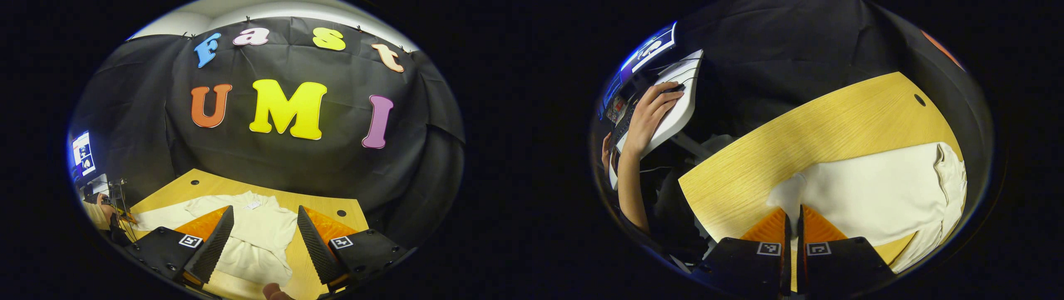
**Question:** From this vantage point, how far off is the cream garment at (x=258, y=233) (cm)? Digits only.
**Answer:** 42.2

**Question:** Work out how far the point at (x=236, y=77) is from the camera's viewpoint. Give it in cm. Digits only.
**Answer:** 62.8

**Question:** Could you check if the point at (x=334, y=178) is closer to the camera than 130 centimeters? Reply YES or NO.
**Answer:** YES

**Question:** how far away is the point at (x=350, y=195) from the camera in this shot
Give it in cm. Digits only.
**Answer:** 65.5

**Question:** the camera and the point at (x=207, y=195) more than 20 centimeters apart? Reply YES or NO.
**Answer:** YES

**Question:** Going by depth from the camera, is the point at (x=372, y=120) the nearer one relative to the point at (x=239, y=155)? Reply YES or NO.
**Answer:** YES

**Question:** What is the depth value of the point at (x=244, y=181) (cm)? Digits only.
**Answer:** 80.5

**Question:** Give the 3D distance separating the cream garment at (x=258, y=233) and the point at (x=207, y=195). Give it in cm. Digits only.
**Answer:** 34.0

